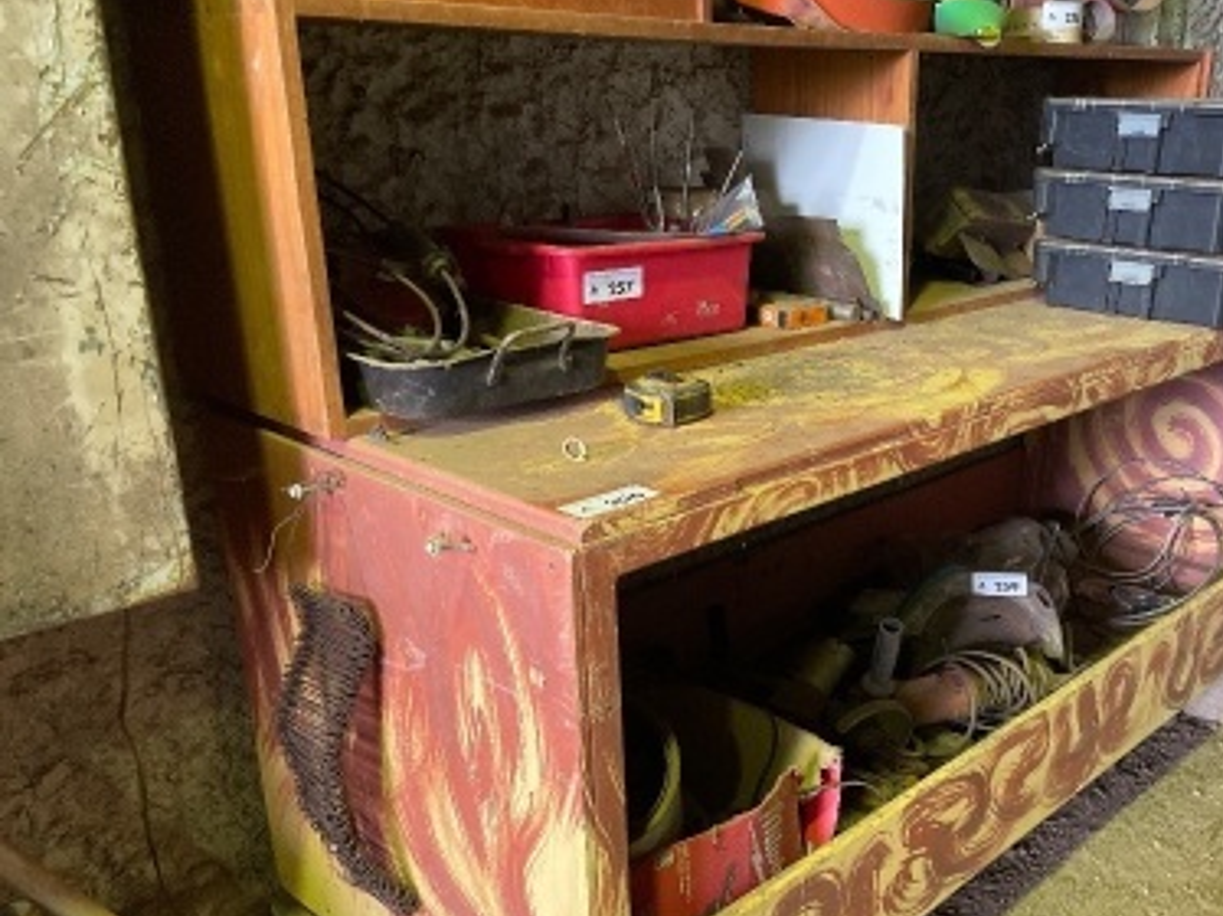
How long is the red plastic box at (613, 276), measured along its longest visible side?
0.35 m
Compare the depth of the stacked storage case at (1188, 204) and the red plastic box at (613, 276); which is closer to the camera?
the red plastic box
